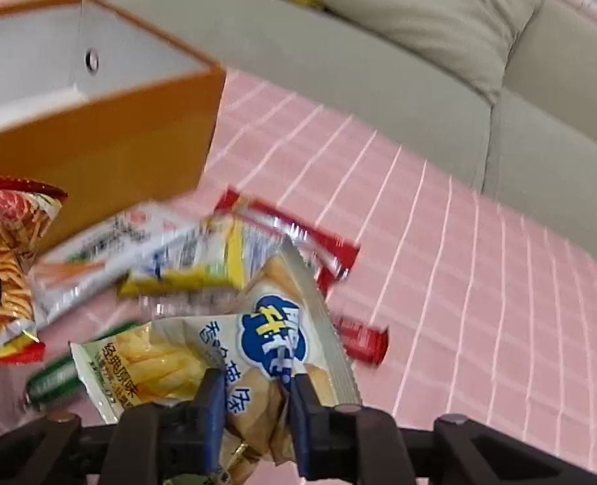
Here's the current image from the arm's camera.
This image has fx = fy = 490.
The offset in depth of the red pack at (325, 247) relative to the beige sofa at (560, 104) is -65.5 cm.
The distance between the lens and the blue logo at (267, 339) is 13.6 cm.
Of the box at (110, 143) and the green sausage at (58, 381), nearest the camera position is the green sausage.
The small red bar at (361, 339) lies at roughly 32.9 cm from the camera.
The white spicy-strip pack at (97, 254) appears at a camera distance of 29.7 cm.
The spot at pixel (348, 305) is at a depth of 36.7 cm.
